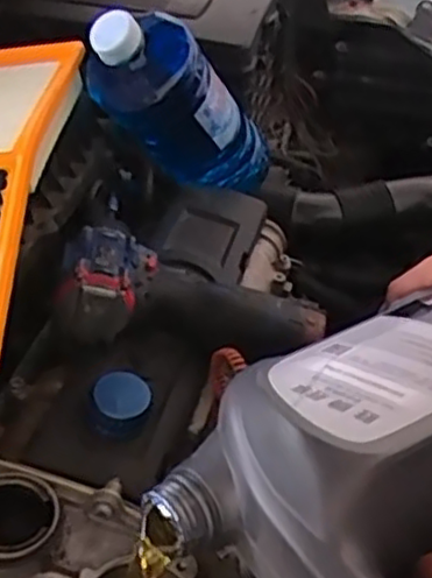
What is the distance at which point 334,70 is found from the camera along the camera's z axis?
121.1 cm

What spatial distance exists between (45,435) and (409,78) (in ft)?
2.741

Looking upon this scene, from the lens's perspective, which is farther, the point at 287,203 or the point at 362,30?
the point at 362,30

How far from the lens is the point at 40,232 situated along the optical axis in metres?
0.603

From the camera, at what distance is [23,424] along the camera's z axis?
54.7cm

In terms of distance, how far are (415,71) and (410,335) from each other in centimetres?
76.1

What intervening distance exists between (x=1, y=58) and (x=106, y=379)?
0.321m

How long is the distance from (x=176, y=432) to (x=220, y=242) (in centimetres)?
22.4

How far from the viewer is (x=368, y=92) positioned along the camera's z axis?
46.91 inches

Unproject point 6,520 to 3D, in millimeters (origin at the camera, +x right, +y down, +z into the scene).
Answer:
(-118, 130, 434)

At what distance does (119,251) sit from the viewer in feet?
1.911

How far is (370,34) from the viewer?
1.133 m

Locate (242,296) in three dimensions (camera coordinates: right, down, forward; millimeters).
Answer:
(21, 6, 590)

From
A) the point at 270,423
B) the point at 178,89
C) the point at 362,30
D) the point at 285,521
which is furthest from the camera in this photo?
the point at 362,30

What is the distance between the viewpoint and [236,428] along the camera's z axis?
40.9 centimetres

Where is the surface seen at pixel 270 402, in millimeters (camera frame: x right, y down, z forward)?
(29, 61, 407)

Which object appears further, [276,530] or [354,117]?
[354,117]

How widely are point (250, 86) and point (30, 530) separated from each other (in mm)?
680

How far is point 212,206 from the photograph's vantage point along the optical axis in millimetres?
756

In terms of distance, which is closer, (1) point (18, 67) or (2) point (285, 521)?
(2) point (285, 521)

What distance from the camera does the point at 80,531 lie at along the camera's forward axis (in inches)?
17.71

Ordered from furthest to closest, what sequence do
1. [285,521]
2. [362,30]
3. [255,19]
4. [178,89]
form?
[362,30] > [255,19] > [178,89] > [285,521]

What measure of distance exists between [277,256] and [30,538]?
0.436 metres
